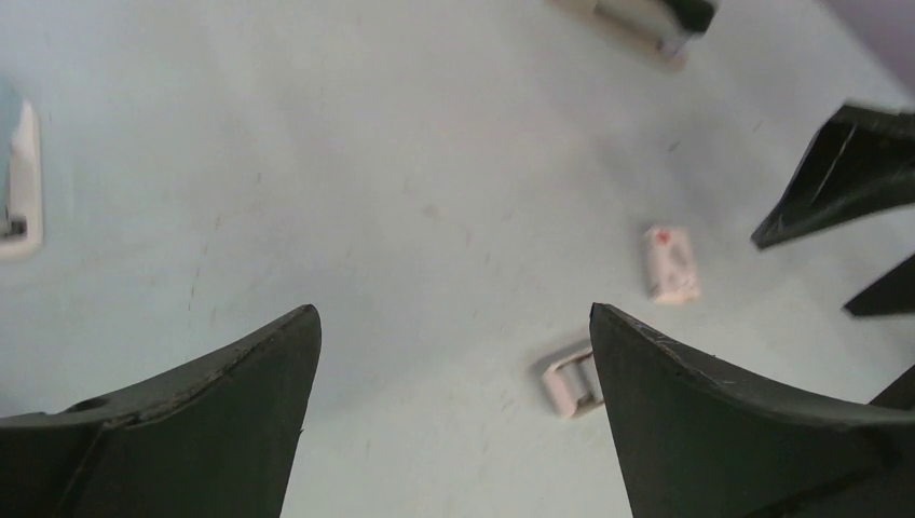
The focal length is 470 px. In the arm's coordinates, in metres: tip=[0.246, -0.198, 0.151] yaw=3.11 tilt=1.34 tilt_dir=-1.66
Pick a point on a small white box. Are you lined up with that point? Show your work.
Small white box: pixel (671, 263)
Spot straight below the gripper: (402, 393)
Error right in the image ≈ 0.196 m
Error up in the image ≈ 0.098 m
Image right, in the arm's axes = (cos(yaw), sin(yaw)) = (cos(3.11), sin(3.11)) = (-1.000, 0.032)
Image up, in the arm's axes = (-sin(yaw), cos(yaw)) = (-0.032, -1.000)
Move = error right × image right + error up × image up = 0.196 × (-1.000, 0.032) + 0.098 × (-0.032, -1.000) = (-0.199, -0.092) m
Target = tip + move = (0.246, -0.198) + (-0.199, -0.092) = (0.047, -0.290) m
Distance to move = √((-0.199)² + (-0.092)²) = 0.219 m
Lined up (within 0.02 m)? 0.219 ≥ 0.02, so no
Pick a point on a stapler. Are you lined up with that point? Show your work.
Stapler: pixel (653, 24)
Spot straight below the gripper: (402, 393)
Error right in the image ≈ 0.215 m
Error up in the image ≈ 0.338 m
Image right, in the arm's axes = (cos(yaw), sin(yaw)) = (cos(3.11), sin(3.11)) = (-1.000, 0.032)
Image up, in the arm's axes = (-sin(yaw), cos(yaw)) = (-0.032, -1.000)
Move = error right × image right + error up × image up = 0.215 × (-1.000, 0.032) + 0.338 × (-0.032, -1.000) = (-0.226, -0.331) m
Target = tip + move = (0.246, -0.198) + (-0.226, -0.331) = (0.020, -0.529) m
Distance to move = √((-0.226)² + (-0.331)²) = 0.401 m
Lined up (within 0.02 m)? 0.401 ≥ 0.02, so no
